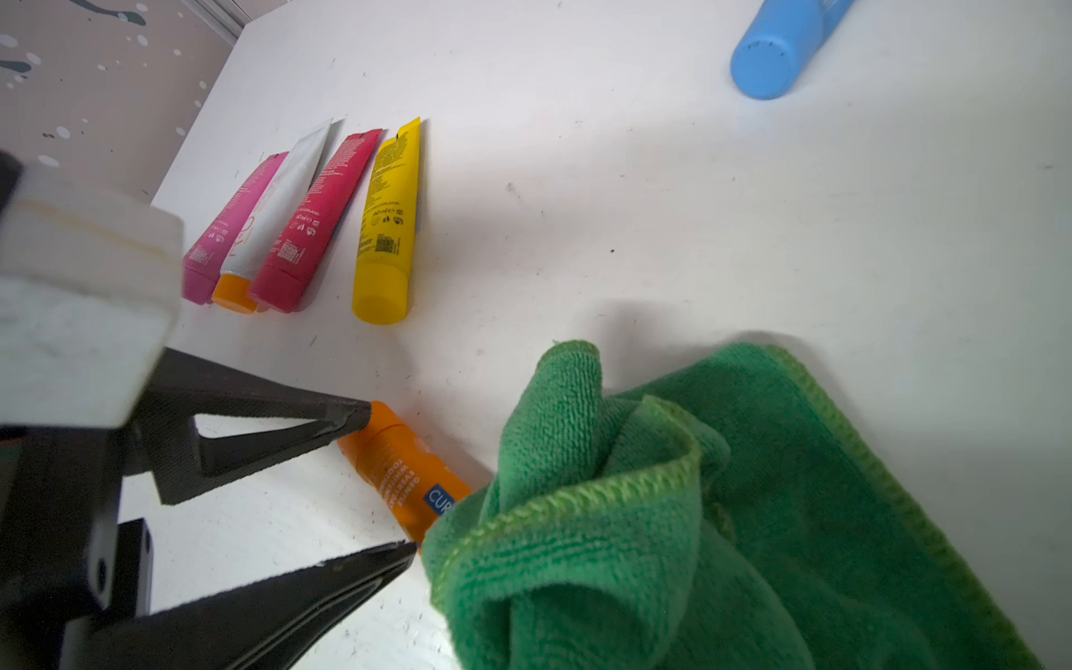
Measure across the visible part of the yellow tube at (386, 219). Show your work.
True size ≈ 2.9 cm
Edge pixels: (362, 217), (415, 223)
Size in the image = √((415 - 362)² + (223 - 217)²) = 53 px
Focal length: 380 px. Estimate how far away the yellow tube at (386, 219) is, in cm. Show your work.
Distance from the camera = focal length × true size / size in the image = 380 × 2.9 / 53 = 20.8 cm
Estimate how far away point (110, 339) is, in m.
0.07
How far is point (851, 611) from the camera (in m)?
0.09
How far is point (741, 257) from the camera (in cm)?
13.7
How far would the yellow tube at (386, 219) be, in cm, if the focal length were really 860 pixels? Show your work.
Distance from the camera = focal length × true size / size in the image = 860 × 2.9 / 53 = 47.1 cm
